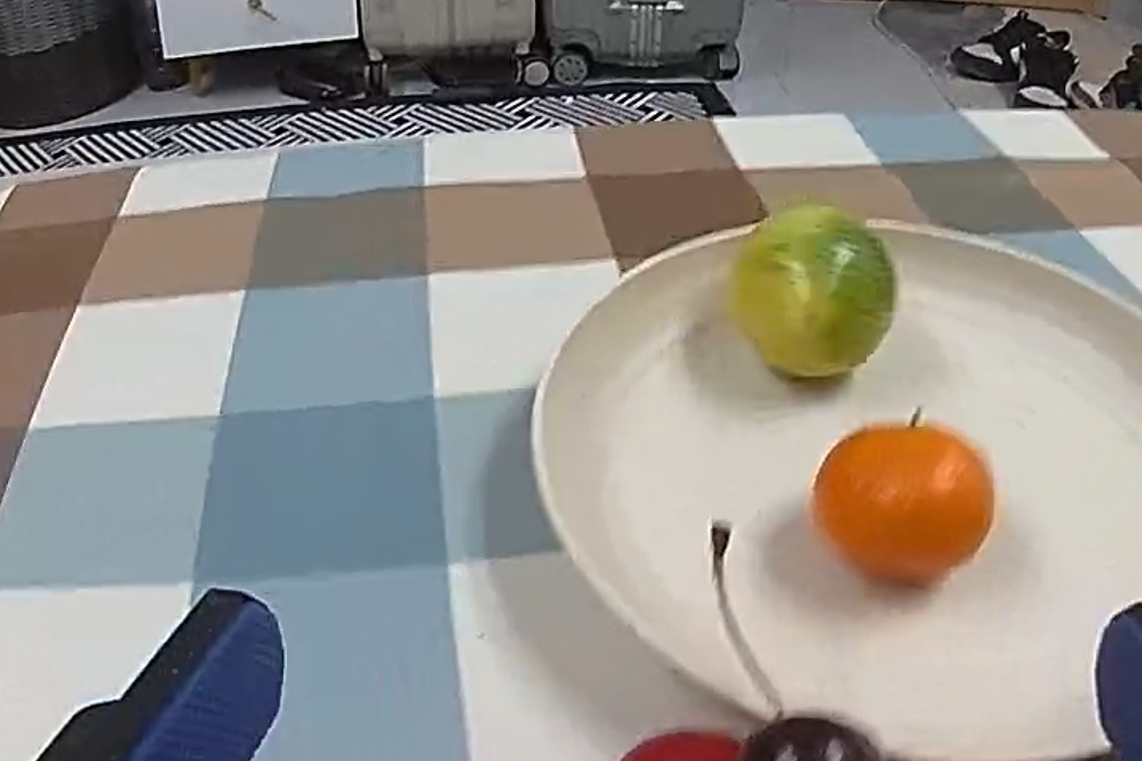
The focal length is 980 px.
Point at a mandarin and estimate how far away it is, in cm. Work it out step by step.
Location: (899, 503)
Opposite edges: (842, 437), (967, 562)
Span in the image = sqrt((967 - 842)**2 + (562 - 437)**2) = 177 px
Physical span ~ 5.2 cm
Depth = focal length * physical span / span in the image = 980 * 5.2 / 177 = 28.8 cm
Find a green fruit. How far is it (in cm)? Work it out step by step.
Location: (813, 293)
Opposite edges: (754, 227), (871, 355)
Span in the image = sqrt((871 - 754)**2 + (355 - 227)**2) = 173 px
Physical span ~ 6.2 cm
Depth = focal length * physical span / span in the image = 980 * 6.2 / 173 = 35.1 cm
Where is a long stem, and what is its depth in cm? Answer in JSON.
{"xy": [733, 628], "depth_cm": 27.5}
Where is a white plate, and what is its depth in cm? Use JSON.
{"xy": [1047, 620], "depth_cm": 27.9}
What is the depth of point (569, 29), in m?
1.82
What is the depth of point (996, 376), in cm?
37.6
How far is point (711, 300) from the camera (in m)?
0.38
